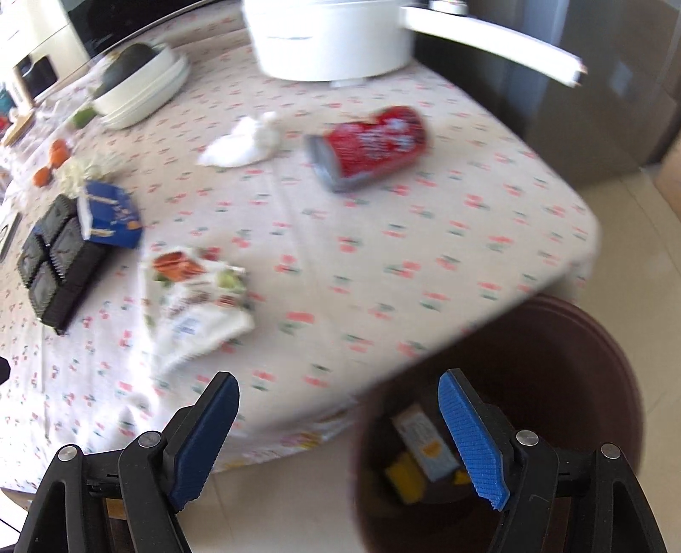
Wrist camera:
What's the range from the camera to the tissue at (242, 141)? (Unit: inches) 9.5 inches
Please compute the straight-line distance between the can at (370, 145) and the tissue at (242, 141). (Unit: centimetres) 12.3 centimetres
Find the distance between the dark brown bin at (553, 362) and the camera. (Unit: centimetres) 23.0 centimetres
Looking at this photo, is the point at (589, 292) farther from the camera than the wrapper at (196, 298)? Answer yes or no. yes
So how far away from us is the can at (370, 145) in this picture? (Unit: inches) 7.8 inches
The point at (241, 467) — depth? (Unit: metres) 0.404 metres
